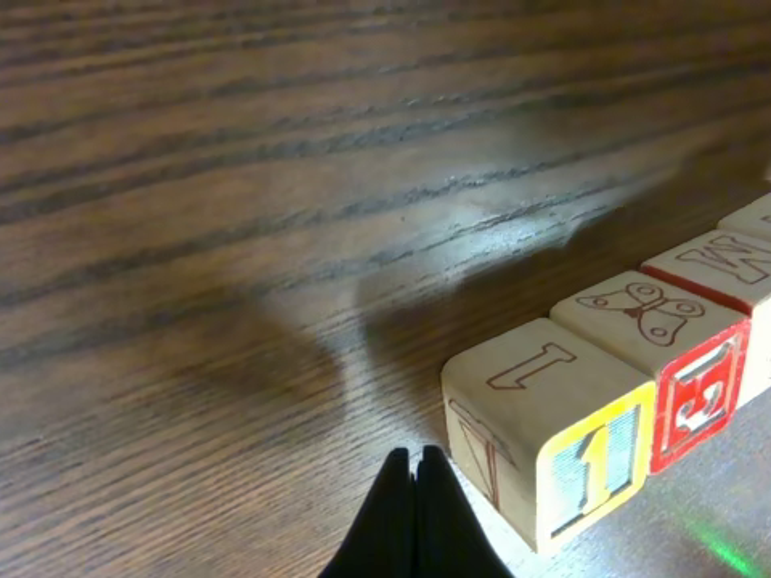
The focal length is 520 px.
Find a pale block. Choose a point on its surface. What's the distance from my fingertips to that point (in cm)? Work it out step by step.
Where the fingertips would meet: pixel (415, 475), depth ≈ 9.5 cm
Pale block: pixel (550, 403), depth ≈ 9.5 cm
Forward = object depth − fingertip depth = 9.5 − 9.5 = 0.0 cm
Right of the fingertips ≈ 2.5 cm
Down from the fingertips ≈ -1.3 cm
Distance = √(forward² + right² + down²) = √(0.0² + 2.5² + (-1.3)²) = 2.8 cm
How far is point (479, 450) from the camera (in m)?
0.105
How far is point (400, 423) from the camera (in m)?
0.112
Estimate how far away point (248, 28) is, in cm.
7.2
